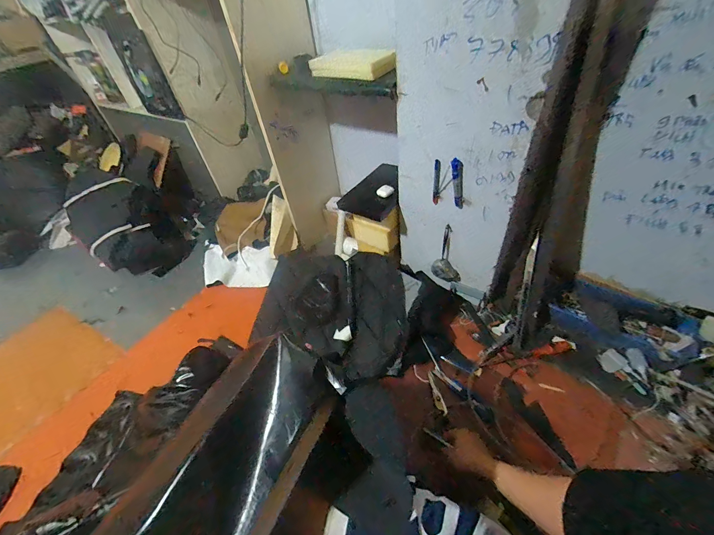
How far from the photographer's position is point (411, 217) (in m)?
0.981

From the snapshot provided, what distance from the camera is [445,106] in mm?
710

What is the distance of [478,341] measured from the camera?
95.8 centimetres

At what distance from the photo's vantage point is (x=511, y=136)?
0.670 meters

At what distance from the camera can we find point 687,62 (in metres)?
0.579

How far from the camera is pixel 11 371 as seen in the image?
1086mm

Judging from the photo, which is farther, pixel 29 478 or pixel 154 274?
pixel 154 274

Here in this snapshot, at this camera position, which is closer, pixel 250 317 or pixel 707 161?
pixel 707 161

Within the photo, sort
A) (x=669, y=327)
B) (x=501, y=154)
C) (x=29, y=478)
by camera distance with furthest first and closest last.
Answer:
(x=669, y=327) > (x=29, y=478) > (x=501, y=154)

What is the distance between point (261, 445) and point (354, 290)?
68.0cm

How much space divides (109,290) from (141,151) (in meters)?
0.687

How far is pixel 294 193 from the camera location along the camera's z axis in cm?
121.6

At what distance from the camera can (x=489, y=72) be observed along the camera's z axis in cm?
61.7

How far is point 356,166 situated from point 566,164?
0.738 meters

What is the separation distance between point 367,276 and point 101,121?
6.615 feet

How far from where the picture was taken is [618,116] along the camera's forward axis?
2.548 feet

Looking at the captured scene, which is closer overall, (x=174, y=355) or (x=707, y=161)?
(x=707, y=161)

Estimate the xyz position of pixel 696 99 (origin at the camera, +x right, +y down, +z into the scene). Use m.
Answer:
(0.739, -0.364, 0.676)

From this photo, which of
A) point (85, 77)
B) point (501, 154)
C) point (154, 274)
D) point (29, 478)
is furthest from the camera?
point (85, 77)

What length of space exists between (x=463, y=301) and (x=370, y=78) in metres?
0.734

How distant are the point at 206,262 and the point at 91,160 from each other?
1.269 meters

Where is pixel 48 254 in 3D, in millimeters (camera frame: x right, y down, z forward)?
(-1567, -63, 1574)

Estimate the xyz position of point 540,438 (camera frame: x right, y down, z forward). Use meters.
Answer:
(0.454, 0.423, 0.765)
